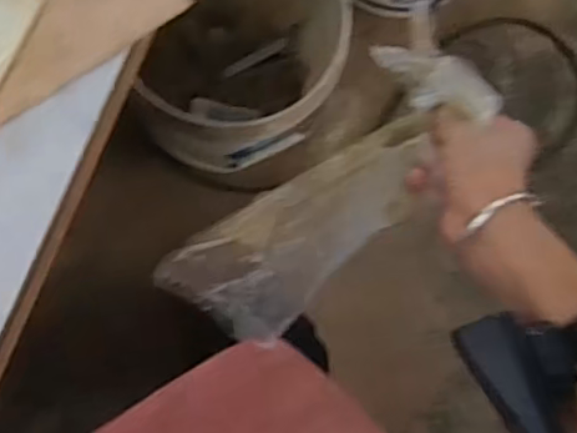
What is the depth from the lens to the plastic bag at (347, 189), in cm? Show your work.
Opposite edges: (463, 60), (210, 316)
Actual span across the line of sight ≈ 26.6 cm
Span in pixels = √((463 - 210)² + (316 - 60)²) = 360 px
Focal length ≈ 700 px
Distance from the camera = focal length × actual span / span in pixels = 700 × 26.6 / 360 = 51.7 cm
